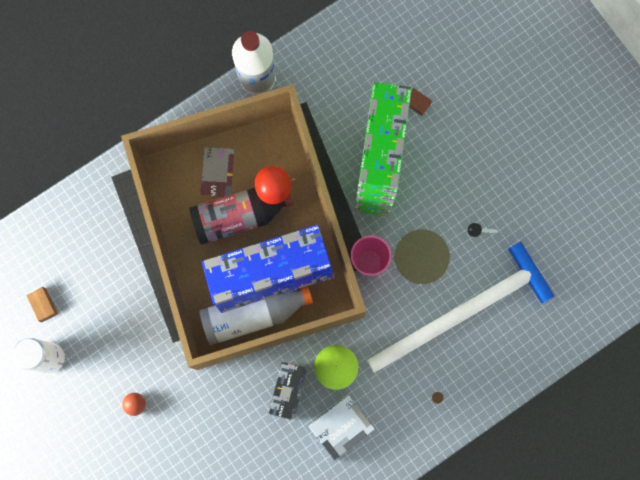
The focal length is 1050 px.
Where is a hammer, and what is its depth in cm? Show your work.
Location: (470, 308)
Edge pixels: (373, 370), (537, 268)
Apparent span = sqrt((537 - 373)^2 + (370 - 268)^2) = 193 px
Physical span: about 33.1 cm
Distance = focal length * physical span / apparent span = 1050 * 33.1 / 193 = 180.1 cm
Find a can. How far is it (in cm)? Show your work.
Location: (38, 355)
Edge pixels: (34, 371), (42, 340)
Apparent span = sqrt((42 - 34)^2 + (371 - 340)^2) = 32 px
Physical span: about 5.0 cm
Distance = focal length * physical span / apparent span = 1050 * 5.0 / 32 = 164.1 cm
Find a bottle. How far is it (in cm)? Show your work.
Location: (254, 63)
Edge pixels: (235, 66), (273, 58)
Apparent span = sqrt((273 - 235)^2 + (66 - 58)^2) = 39 px
Physical span: about 6.5 cm
Distance = focal length * physical span / apparent span = 1050 * 6.5 / 39 = 175.0 cm
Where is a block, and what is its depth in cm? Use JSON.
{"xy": [419, 102], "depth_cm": 185.3}
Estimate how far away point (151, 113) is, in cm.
284.3
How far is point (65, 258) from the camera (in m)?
1.83
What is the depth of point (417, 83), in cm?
187.6
